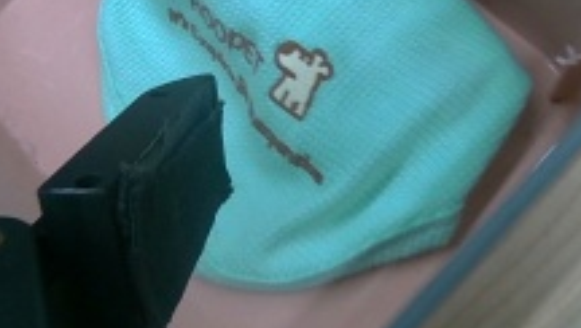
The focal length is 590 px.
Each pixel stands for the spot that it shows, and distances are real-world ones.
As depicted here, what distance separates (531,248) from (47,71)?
220mm

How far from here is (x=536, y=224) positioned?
0.20m

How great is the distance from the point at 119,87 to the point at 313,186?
0.10 meters

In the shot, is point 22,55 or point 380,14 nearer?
point 380,14

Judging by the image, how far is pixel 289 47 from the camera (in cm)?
19.9

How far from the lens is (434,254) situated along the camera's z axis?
0.21 meters

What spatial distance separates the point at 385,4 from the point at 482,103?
4.7 cm

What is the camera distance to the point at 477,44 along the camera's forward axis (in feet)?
0.62

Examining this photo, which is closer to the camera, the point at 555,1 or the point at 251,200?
the point at 555,1

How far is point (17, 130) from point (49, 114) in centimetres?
1.6

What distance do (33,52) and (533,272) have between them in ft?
0.77

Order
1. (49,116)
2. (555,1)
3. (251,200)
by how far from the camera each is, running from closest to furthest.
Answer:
(555,1)
(251,200)
(49,116)

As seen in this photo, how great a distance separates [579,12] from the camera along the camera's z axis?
0.17 meters

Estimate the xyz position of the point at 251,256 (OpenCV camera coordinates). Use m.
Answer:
(-0.012, 0.032, 0.209)

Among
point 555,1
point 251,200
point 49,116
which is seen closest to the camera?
point 555,1

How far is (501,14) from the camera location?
21.4 cm

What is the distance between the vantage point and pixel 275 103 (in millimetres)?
203

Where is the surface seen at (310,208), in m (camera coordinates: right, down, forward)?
(0.008, 0.015, 0.200)

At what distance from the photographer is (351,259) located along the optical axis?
19.9cm

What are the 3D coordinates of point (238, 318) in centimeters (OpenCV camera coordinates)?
(-1.8, 5.6, 22.6)

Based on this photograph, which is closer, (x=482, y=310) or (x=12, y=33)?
(x=482, y=310)

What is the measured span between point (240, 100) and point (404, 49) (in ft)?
0.21

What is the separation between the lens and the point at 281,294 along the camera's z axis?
222 millimetres
